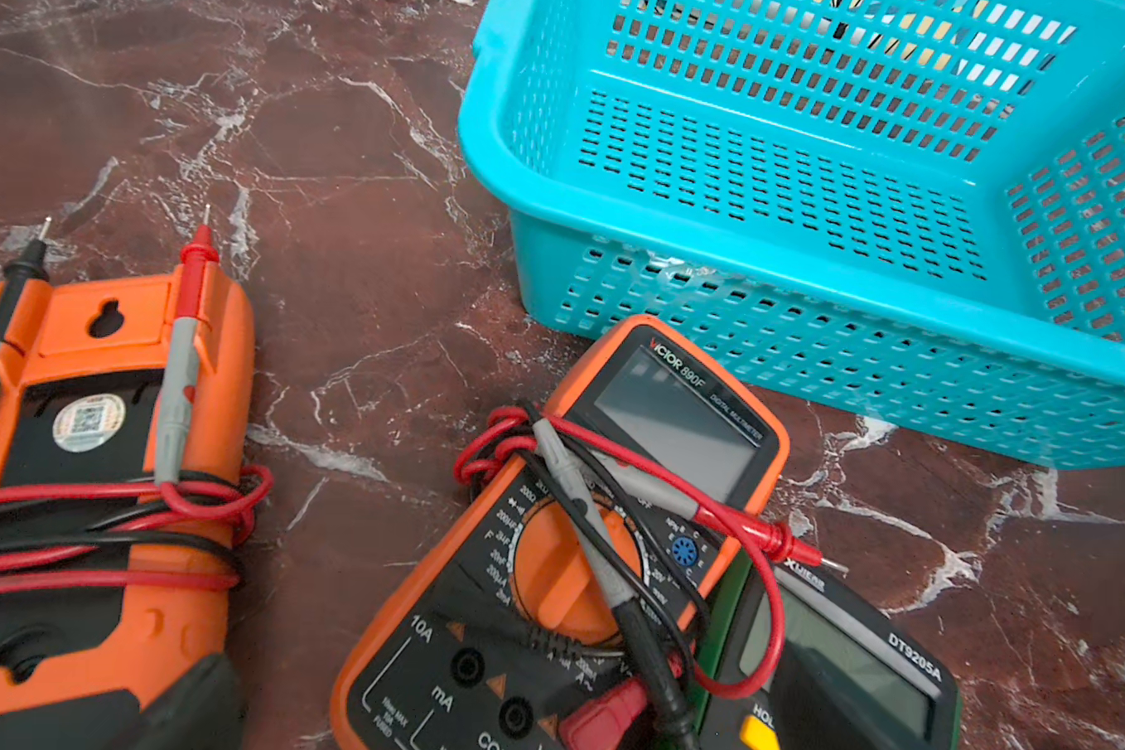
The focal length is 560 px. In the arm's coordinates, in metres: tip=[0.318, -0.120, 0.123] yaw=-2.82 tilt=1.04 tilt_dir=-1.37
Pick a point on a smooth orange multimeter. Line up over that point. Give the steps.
Smooth orange multimeter: pixel (451, 700)
Where the gripper would land: (452, 697)
Error right in the picture ≈ 0.000 m
Error up in the picture ≈ -0.001 m
Picture right, in the arm's axes = (cos(yaw), sin(yaw)) = (cos(-2.82), sin(-2.82)) = (-0.949, -0.316)
Picture up, in the arm's axes = (-sin(yaw), cos(yaw)) = (0.316, -0.949)
Move = error right × picture right + error up × picture up = 0.000 × (-0.949, -0.316) + (-0.001) × (0.316, -0.949) = (0.000, 0.001) m
Target = tip + move = (0.318, -0.120) + (0.000, 0.001) = (0.318, -0.119) m
Length of the move = √(0.000² + 0.001²) = 0.001 m
Lined up already (within 0.02 m)? 0.001 < 0.02, so yes
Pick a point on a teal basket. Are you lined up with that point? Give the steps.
Teal basket: pixel (816, 134)
Where the gripper would land: (452, 697)
Error right in the picture ≈ 0.224 m
Error up in the picture ≈ 0.303 m
Picture right, in the arm's axes = (cos(yaw), sin(yaw)) = (cos(-2.82), sin(-2.82)) = (-0.949, -0.316)
Picture up, in the arm's axes = (-sin(yaw), cos(yaw)) = (0.316, -0.949)
Move = error right × picture right + error up × picture up = 0.224 × (-0.949, -0.316) + 0.303 × (0.316, -0.949) = (-0.117, -0.358) m
Target = tip + move = (0.318, -0.120) + (-0.117, -0.358) = (0.201, -0.478) m
Length of the move = √((-0.117)² + (-0.358)²) = 0.377 m
Lined up (within 0.02 m)? 0.377 ≥ 0.02, so no
